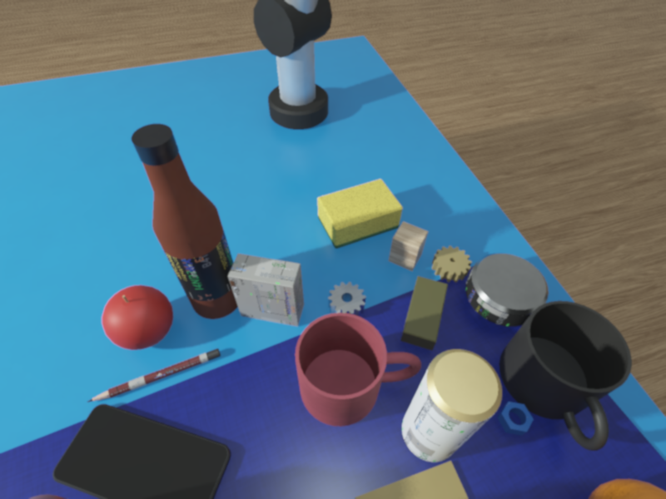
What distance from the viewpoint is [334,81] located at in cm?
79.6

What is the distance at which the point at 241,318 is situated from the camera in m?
0.47

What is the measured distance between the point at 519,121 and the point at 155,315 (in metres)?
2.37

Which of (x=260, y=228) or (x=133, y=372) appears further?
(x=260, y=228)

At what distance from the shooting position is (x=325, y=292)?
1.625 feet

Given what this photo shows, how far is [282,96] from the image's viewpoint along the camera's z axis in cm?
68.2

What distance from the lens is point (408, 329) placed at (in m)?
0.44

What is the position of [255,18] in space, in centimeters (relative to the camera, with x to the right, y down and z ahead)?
(-11.3, -33.4, 59.1)

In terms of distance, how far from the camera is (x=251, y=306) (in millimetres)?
450

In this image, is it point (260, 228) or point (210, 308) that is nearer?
point (210, 308)

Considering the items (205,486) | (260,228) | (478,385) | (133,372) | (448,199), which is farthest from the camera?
(448,199)

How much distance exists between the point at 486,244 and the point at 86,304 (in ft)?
1.65

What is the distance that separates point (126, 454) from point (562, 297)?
49.8 centimetres

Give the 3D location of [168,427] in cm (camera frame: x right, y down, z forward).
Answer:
(-15.6, 16.9, 38.8)

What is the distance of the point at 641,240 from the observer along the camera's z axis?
1746mm

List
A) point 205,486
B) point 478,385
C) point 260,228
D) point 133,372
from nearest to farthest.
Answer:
point 478,385 → point 205,486 → point 133,372 → point 260,228

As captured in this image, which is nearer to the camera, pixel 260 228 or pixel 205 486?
pixel 205 486

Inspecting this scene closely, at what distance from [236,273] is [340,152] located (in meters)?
0.33

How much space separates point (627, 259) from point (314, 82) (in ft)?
5.35

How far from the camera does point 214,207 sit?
0.38 meters

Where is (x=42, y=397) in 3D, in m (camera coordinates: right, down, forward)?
(-0.295, 0.151, 0.414)

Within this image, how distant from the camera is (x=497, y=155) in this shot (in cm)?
209.0

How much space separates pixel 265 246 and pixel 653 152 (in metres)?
2.41
